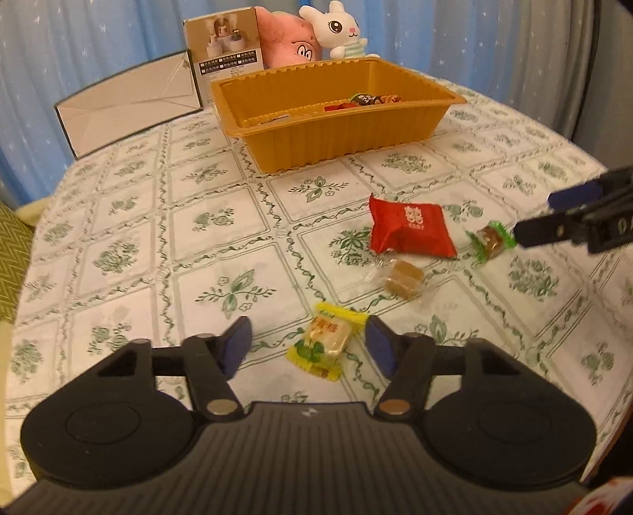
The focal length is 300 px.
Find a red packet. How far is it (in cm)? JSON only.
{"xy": [410, 232], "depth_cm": 19.3}
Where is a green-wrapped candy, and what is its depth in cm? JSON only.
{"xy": [491, 242], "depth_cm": 19.0}
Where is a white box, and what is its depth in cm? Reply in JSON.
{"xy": [127, 103], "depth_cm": 41.0}
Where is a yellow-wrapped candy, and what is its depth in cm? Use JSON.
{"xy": [323, 341], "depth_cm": 15.4}
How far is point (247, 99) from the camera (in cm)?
38.1
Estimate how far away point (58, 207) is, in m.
0.30
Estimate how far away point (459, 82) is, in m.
0.80
